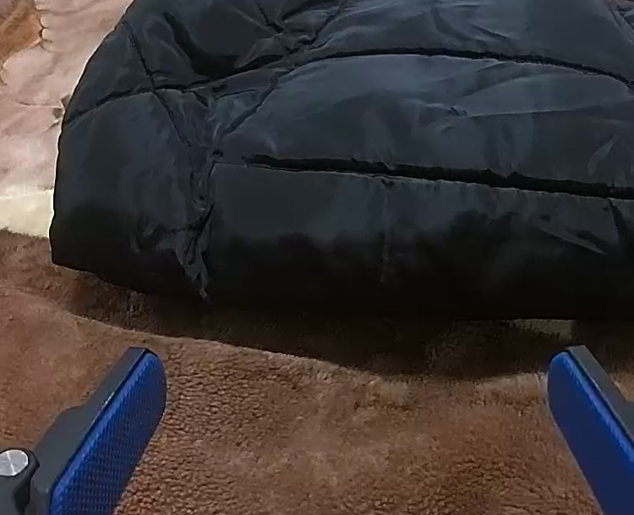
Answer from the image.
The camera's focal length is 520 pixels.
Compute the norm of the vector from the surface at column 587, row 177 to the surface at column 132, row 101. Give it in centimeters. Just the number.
21.9

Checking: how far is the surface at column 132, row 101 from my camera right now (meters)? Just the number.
0.242

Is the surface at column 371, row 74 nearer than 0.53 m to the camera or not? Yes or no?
Yes

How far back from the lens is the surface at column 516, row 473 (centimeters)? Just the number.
19.6

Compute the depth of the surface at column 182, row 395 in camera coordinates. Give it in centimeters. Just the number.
23.0

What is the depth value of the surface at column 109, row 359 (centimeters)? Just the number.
23.9

